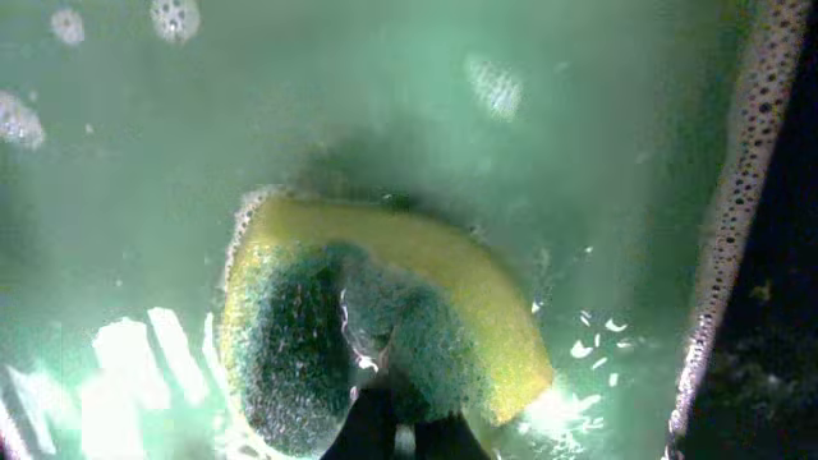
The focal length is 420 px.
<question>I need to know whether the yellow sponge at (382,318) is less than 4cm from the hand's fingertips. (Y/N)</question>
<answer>Y</answer>
